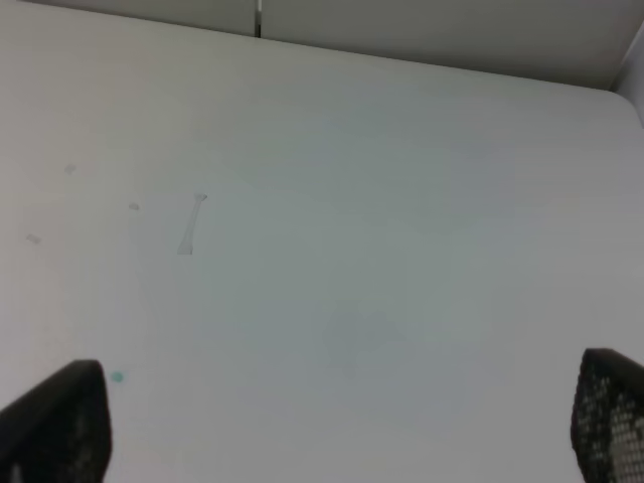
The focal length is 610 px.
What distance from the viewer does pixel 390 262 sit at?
0.49 meters

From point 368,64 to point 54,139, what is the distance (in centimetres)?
32.6

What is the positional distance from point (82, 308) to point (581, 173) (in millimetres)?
461

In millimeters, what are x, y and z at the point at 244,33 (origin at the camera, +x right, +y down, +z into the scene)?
(-87, -225, 667)

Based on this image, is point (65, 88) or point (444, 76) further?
point (444, 76)

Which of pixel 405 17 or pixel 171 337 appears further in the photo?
pixel 405 17

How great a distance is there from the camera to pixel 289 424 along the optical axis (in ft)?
1.28

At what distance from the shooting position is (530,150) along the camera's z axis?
607 millimetres

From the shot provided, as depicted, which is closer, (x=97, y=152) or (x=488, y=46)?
(x=97, y=152)

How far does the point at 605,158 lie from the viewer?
61.6 cm

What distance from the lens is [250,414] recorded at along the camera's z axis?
39.2cm

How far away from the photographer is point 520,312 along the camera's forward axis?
1.558ft

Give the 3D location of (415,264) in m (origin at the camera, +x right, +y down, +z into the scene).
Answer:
(0.073, 0.018, 0.491)

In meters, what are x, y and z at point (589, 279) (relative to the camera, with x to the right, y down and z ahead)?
(0.217, 0.031, 0.507)

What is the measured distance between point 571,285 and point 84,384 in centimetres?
45.8

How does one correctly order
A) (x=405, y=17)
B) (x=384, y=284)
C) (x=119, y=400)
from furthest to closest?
(x=405, y=17)
(x=384, y=284)
(x=119, y=400)

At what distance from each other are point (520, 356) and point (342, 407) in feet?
0.46

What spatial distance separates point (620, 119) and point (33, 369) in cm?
60.8

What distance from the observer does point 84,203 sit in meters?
0.47

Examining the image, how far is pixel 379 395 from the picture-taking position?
412 mm

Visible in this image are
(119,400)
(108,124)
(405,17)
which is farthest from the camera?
(405,17)

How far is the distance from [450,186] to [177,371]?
0.29 m

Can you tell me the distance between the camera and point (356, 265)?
48.3 cm
